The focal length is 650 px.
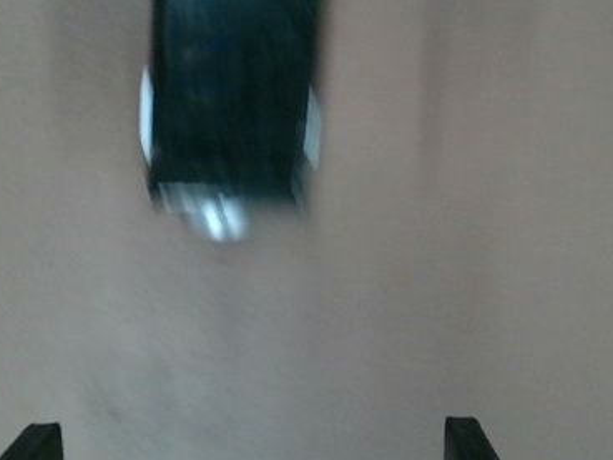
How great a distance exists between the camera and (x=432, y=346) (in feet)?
0.821

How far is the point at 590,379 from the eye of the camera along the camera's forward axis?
26.4cm

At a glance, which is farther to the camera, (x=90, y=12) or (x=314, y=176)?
(x=314, y=176)

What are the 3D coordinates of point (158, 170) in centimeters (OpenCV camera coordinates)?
(-4.6, -1.9, 20.1)

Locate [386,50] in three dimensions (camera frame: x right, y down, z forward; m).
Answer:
(0.027, -0.060, 0.213)

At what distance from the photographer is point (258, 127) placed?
0.201 metres

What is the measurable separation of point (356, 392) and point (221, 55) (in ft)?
0.453

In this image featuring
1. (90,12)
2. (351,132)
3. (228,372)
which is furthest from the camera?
(228,372)

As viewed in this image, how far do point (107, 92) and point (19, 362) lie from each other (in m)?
0.104

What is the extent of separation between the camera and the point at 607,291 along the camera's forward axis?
25.2cm

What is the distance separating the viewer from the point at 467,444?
0.137 meters

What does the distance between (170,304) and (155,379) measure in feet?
0.100

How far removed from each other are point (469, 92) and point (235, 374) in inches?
5.24

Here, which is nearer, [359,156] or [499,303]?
[359,156]

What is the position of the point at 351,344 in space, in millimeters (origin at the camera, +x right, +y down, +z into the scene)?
(17, 43, 246)

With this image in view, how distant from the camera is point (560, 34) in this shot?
0.219 m

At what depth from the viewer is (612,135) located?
0.232 m

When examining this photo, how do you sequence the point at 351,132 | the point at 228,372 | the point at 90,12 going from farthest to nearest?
the point at 228,372 > the point at 351,132 > the point at 90,12

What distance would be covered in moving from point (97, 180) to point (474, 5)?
140mm

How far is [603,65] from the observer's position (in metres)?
0.224

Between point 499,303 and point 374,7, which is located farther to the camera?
point 499,303

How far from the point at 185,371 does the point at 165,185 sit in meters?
0.076

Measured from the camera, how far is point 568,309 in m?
0.253
